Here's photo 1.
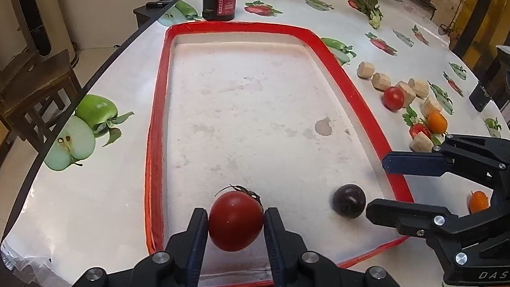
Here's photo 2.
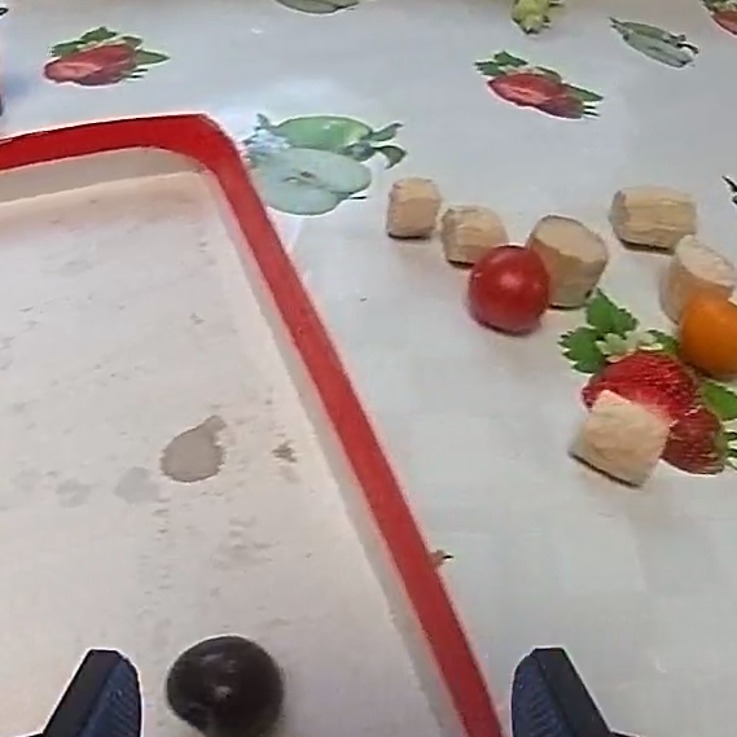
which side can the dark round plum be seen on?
left
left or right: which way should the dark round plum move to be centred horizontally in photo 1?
left
